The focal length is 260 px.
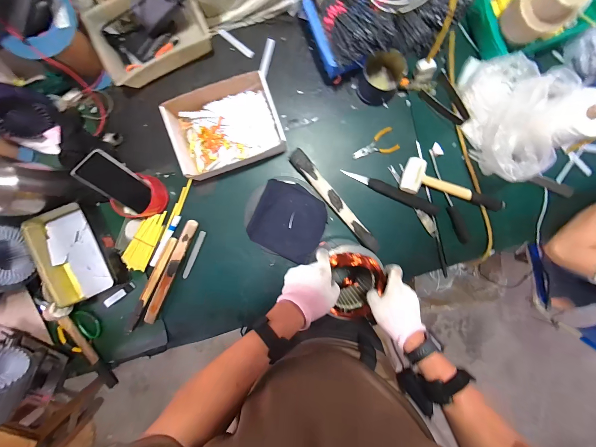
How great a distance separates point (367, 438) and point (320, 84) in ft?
2.266

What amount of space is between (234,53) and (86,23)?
0.320 meters

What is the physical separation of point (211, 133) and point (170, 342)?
21.67 inches

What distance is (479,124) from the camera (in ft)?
1.993

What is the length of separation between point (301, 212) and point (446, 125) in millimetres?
420

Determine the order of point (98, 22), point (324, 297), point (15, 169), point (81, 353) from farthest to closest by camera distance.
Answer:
point (81, 353), point (98, 22), point (15, 169), point (324, 297)

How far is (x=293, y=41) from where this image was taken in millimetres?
637

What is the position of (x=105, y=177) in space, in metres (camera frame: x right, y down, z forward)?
(-0.421, -0.100, 0.560)

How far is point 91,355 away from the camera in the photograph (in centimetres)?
66.4

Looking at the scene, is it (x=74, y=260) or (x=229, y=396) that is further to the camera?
(x=74, y=260)

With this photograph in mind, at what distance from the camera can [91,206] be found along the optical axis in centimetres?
64.5

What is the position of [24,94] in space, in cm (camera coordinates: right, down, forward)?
(-57.7, -27.3, 54.0)

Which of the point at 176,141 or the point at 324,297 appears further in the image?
the point at 176,141

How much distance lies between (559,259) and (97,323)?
122.2cm

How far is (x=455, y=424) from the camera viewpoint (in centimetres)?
37.6

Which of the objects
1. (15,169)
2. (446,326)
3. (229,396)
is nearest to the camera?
(229,396)

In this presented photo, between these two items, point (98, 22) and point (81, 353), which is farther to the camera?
point (81, 353)

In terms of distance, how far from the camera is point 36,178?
0.541 metres

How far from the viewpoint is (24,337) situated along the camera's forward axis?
2.070 feet

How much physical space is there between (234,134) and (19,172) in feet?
1.421

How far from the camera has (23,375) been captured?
1.883ft

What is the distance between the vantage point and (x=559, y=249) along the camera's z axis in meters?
0.669

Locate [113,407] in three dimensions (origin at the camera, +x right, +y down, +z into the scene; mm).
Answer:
(-1092, 1088, 1513)
